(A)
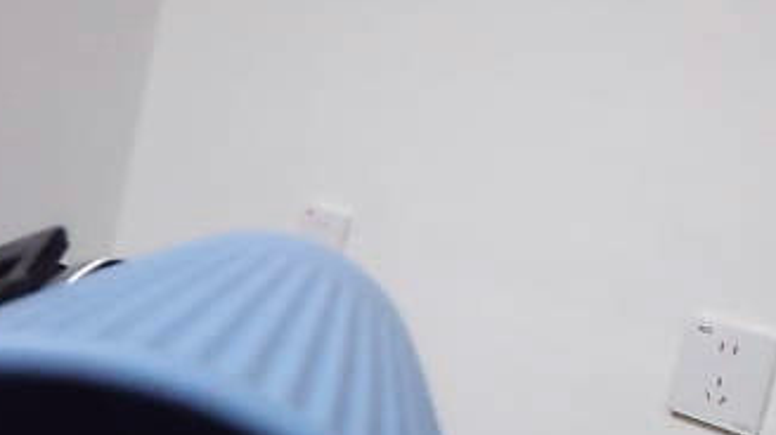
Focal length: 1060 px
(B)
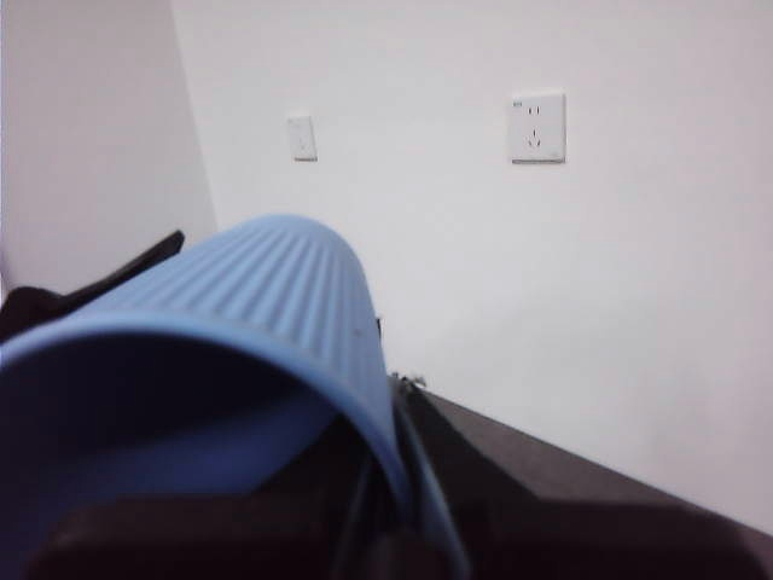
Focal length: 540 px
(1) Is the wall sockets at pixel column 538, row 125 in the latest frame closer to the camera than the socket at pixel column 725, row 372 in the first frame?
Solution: yep
